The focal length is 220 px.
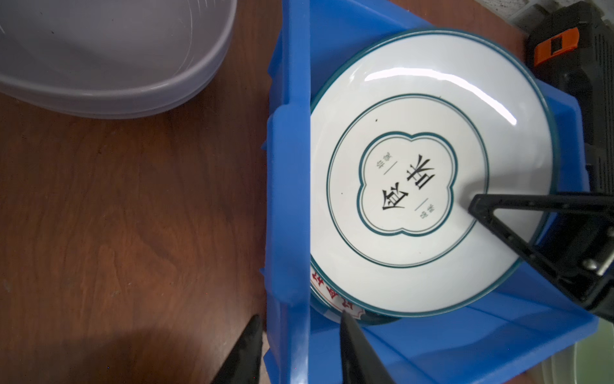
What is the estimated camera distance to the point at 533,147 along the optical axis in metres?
0.185

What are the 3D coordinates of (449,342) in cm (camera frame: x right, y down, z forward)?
(11.8, 11.6, 17.9)

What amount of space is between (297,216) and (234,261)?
105 mm

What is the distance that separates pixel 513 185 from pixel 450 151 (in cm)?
5.8

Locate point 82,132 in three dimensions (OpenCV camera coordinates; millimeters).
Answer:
(-157, -38, 150)

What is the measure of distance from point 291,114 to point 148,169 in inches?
4.98

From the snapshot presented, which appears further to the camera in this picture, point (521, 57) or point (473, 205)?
point (521, 57)

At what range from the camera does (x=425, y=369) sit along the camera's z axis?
0.495 ft

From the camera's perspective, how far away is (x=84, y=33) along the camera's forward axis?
0.505 ft

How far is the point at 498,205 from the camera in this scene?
0.571 ft

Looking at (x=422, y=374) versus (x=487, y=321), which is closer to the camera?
(x=422, y=374)

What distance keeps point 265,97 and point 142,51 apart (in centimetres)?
9.7

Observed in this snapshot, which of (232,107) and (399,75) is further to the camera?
(232,107)

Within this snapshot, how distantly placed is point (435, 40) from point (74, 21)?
10.06 inches

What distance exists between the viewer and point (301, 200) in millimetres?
107

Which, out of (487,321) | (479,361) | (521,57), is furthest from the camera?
(521,57)

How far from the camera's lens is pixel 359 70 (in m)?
0.158

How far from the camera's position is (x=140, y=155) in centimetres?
16.2

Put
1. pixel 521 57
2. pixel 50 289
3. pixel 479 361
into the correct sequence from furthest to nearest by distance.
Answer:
pixel 521 57 > pixel 479 361 > pixel 50 289

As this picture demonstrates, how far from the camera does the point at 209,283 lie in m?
0.172

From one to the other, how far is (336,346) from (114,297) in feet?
0.548

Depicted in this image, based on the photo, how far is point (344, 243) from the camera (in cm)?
18.2

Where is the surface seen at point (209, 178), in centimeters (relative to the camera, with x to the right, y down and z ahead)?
(-8.2, -1.0, 18.1)
